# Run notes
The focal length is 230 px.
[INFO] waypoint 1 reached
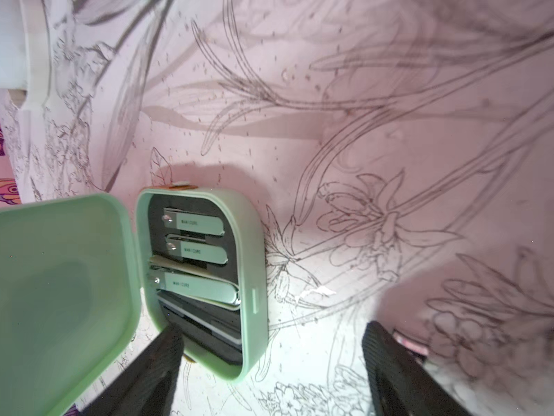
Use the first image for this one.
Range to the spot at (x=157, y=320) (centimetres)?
17.7 cm
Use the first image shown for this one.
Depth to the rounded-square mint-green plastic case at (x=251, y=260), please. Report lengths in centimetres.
12.0 cm
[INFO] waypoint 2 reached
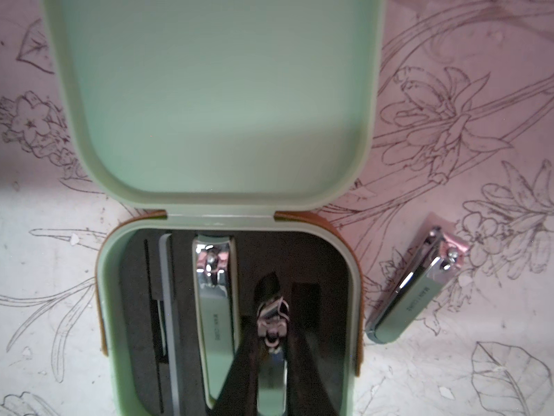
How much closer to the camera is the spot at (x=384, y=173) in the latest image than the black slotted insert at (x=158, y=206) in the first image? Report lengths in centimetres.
6.2 cm
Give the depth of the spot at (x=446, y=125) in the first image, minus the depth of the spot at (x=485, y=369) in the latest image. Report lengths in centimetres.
-3.5 cm
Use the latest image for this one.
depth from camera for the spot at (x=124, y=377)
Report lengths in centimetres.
11.0 cm
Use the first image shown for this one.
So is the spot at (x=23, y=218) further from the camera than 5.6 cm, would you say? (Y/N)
Y
